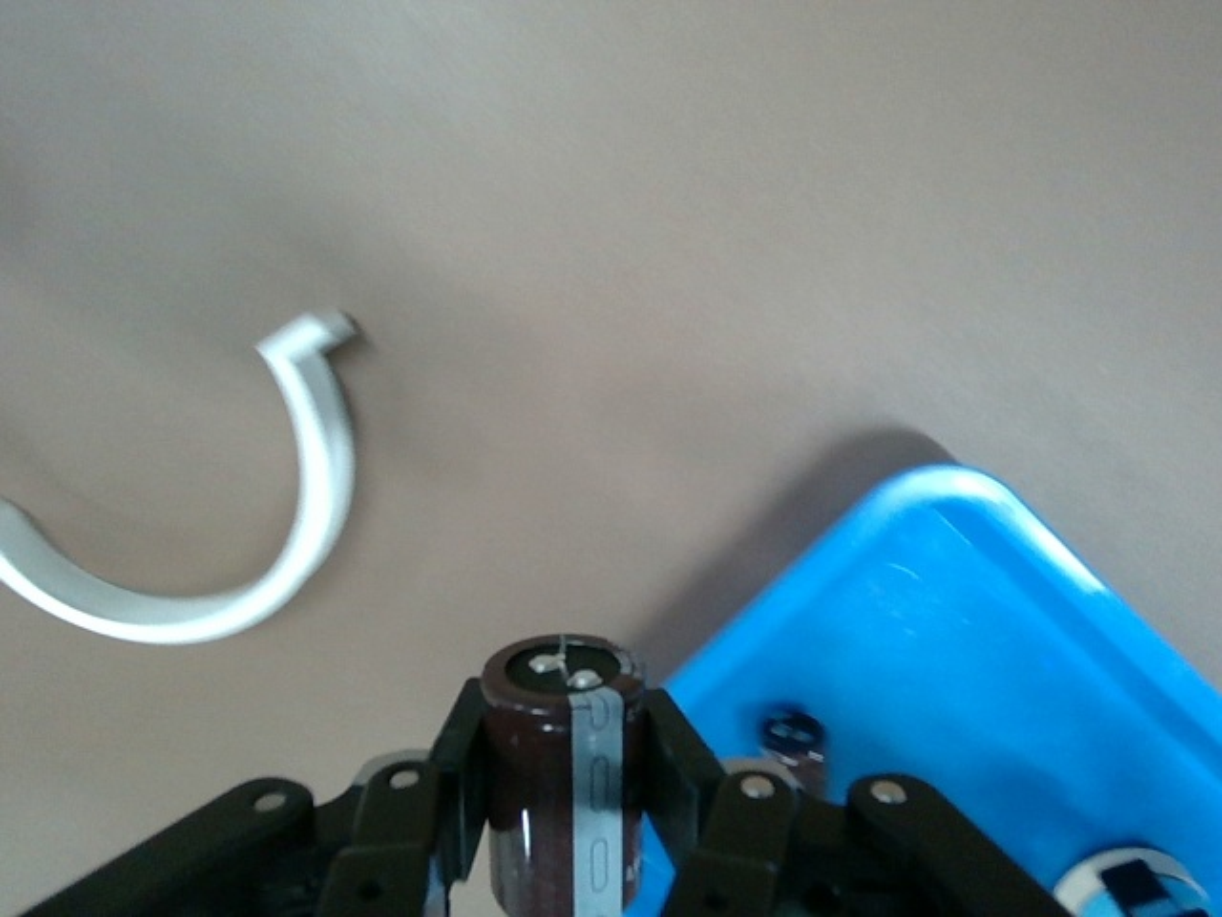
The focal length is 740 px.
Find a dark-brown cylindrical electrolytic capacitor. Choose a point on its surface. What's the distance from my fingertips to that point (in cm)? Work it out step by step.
Where the fingertips would meet: at (570, 746), depth: about 16.4 cm
Dark-brown cylindrical electrolytic capacitor: at (566, 696), depth: about 13.0 cm
Forward = object depth - fingertip depth = 13.0 - 16.4 = -3.4 cm
Right of the fingertips: about 0.1 cm
Down from the fingertips: about -2.2 cm
Total distance = sqrt(forward^2 + right^2 + down^2) = sqrt((-3.4)^2 + 0.1^2 + (-2.2)^2) = 4.1 cm
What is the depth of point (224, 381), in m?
0.30
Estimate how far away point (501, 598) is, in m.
0.32
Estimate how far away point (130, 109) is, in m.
0.27
